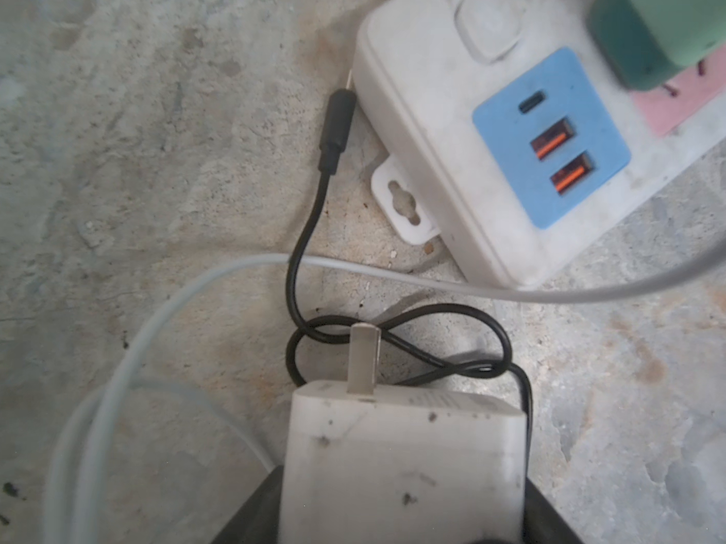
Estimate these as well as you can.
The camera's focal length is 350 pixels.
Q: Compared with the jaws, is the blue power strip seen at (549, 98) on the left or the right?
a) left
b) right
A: b
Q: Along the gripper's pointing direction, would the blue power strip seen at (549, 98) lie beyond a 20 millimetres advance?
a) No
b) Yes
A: b
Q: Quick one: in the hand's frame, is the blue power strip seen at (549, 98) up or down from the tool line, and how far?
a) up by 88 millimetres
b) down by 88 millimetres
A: a
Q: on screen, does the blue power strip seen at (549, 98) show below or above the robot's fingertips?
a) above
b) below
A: a
